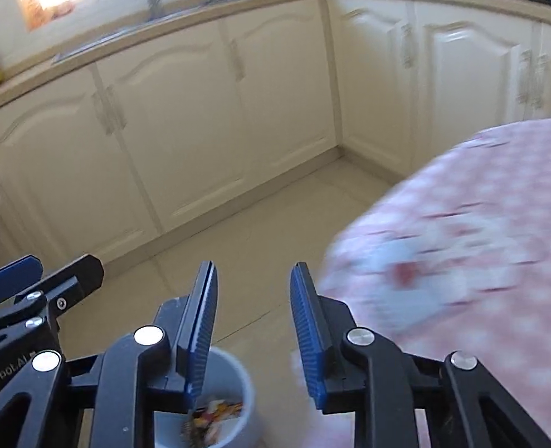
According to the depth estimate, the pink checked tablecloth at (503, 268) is 18.0 cm from the camera.
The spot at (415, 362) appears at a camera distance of 7.8 cm.
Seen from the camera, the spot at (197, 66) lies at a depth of 99.2 cm.
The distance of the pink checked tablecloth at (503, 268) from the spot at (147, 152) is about 106.8 cm.
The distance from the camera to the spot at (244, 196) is 138.2 cm.
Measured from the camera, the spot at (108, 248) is 114.6 cm away.
